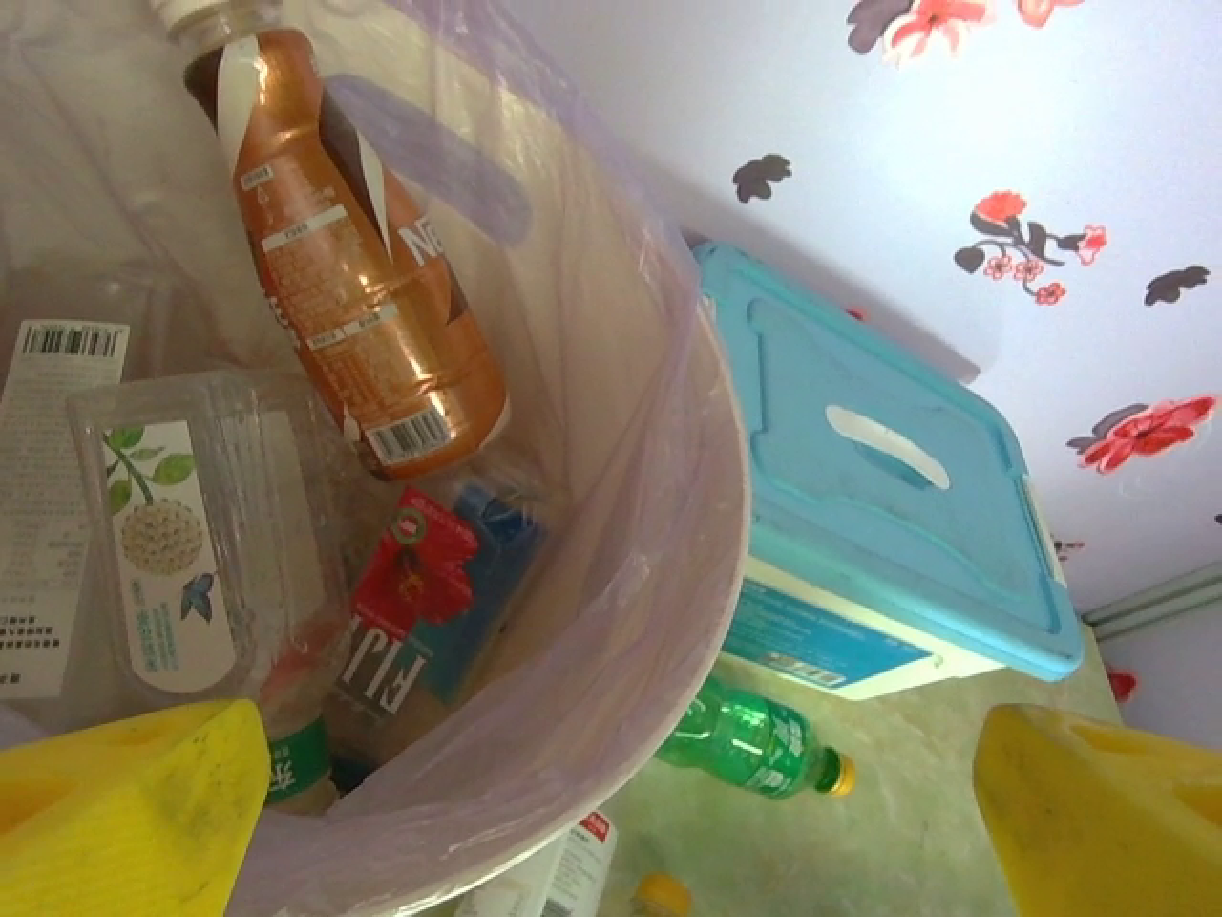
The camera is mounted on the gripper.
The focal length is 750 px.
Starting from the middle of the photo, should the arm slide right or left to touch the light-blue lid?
Right
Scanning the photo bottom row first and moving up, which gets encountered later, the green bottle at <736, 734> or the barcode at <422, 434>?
The barcode
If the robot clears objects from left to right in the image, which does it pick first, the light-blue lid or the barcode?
The barcode
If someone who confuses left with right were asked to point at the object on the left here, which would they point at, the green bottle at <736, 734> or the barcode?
The green bottle
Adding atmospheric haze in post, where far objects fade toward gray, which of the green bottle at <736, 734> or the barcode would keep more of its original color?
The barcode
